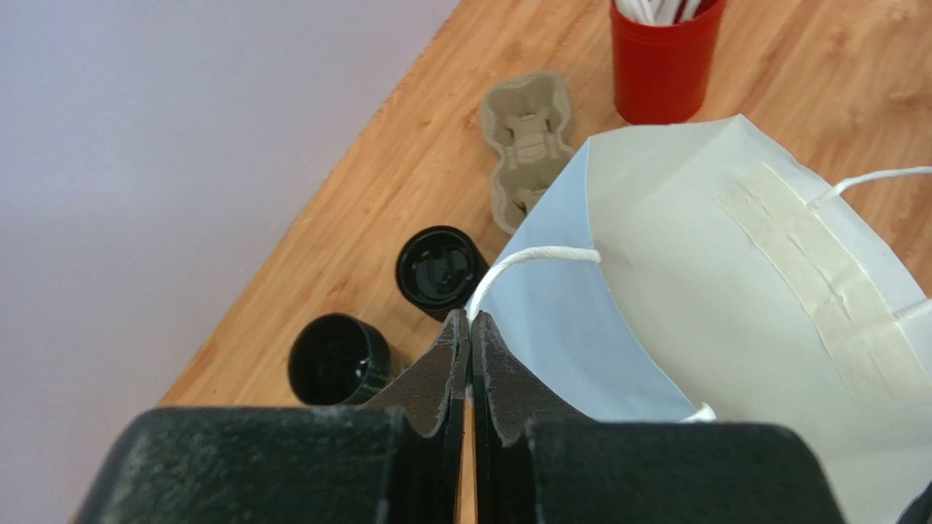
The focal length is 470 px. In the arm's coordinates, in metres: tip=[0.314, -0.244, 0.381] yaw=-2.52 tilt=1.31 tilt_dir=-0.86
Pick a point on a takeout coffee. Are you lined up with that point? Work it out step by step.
Takeout coffee: pixel (440, 271)
Spot straight below the gripper: (592, 431)
Offset right in the picture ≈ -0.133 m
Offset up in the picture ≈ 0.157 m
Picture right, in the arm's axes = (cos(yaw), sin(yaw)) = (cos(-2.52), sin(-2.52)) = (-0.813, -0.582)
Picture up, in the arm's axes = (-sin(yaw), cos(yaw)) = (0.582, -0.813)
Move = offset right * picture right + offset up * picture up = -0.133 * (-0.813, -0.582) + 0.157 * (0.582, -0.813) = (0.200, -0.050) m
Target = tip + move = (0.314, -0.244) + (0.200, -0.050) = (0.514, -0.294) m
Distance to move = sqrt(0.200^2 + (-0.050)^2) = 0.206 m
Lined up (within 0.02 m)? 0.206 >= 0.02, so no
